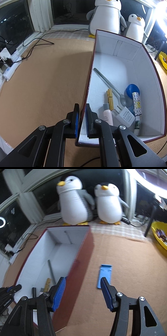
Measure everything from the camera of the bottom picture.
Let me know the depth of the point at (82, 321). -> 16.5 centimetres
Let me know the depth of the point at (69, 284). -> 15.7 centimetres
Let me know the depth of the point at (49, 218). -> 58.5 centimetres
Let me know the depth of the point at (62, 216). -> 41.1 centimetres
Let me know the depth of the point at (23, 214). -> 49.0 centimetres
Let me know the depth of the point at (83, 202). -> 32.5 centimetres
